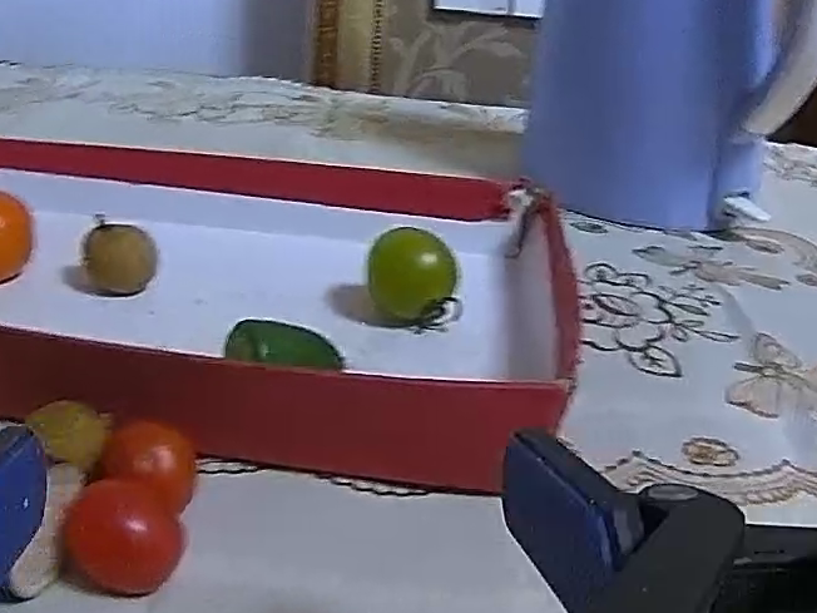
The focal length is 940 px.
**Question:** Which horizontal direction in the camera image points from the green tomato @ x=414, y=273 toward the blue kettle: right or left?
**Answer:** right

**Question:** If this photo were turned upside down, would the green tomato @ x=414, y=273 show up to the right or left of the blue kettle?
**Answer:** right

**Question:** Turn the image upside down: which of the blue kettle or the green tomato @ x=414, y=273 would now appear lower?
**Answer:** the blue kettle

